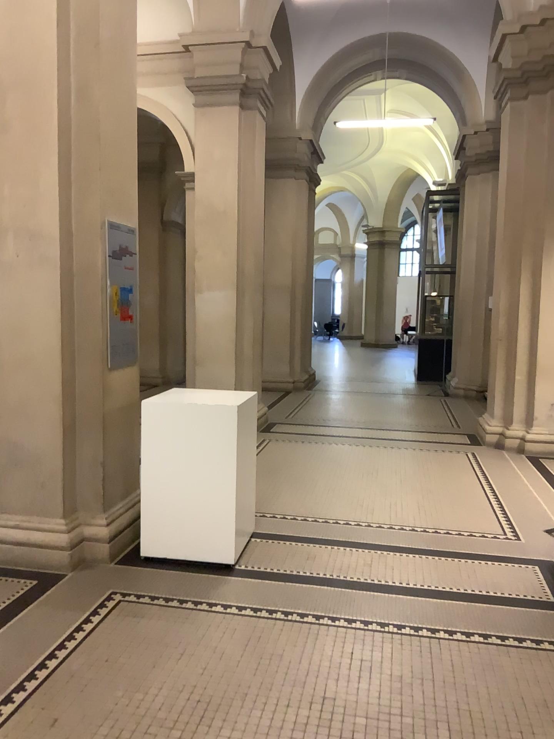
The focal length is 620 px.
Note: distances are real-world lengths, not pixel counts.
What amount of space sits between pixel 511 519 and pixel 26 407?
11.3 feet

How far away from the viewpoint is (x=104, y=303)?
12.6 ft

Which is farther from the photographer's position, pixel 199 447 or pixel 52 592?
pixel 199 447

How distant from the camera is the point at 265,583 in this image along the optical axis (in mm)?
3508

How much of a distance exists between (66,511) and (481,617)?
243cm

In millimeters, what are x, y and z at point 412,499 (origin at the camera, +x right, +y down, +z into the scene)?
(1092, 1101, 4926)

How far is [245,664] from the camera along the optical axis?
106 inches

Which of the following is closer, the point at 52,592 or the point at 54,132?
the point at 52,592

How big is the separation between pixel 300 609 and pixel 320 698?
0.73m

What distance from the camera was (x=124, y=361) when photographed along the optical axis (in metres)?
4.00

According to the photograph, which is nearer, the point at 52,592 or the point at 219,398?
the point at 52,592

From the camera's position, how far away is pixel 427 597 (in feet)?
11.0

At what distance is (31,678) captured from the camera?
8.41 feet

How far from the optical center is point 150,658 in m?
2.73

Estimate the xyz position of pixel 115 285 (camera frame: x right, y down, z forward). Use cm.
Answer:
(-101, -48, 389)

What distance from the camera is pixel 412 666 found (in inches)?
107

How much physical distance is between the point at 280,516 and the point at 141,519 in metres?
1.16

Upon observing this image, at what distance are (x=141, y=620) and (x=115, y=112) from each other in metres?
2.89

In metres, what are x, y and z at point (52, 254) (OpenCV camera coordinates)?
(-1.32, -0.63, 3.62)

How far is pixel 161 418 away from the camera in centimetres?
372

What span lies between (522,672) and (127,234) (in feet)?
10.5
